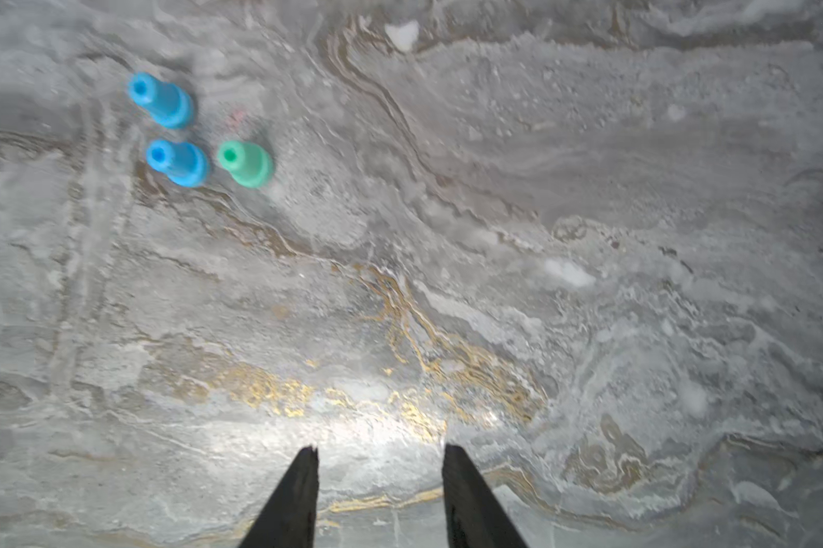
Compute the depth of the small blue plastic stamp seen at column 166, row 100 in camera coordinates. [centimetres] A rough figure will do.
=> About 21 centimetres from the camera.
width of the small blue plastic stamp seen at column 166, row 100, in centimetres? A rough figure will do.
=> 2 centimetres
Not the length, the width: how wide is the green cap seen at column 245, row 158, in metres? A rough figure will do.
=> 0.03 metres
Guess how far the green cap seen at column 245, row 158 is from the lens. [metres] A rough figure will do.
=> 0.20 metres or so.
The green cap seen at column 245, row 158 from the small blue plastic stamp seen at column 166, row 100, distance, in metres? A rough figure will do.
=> About 0.06 metres, straight-line.
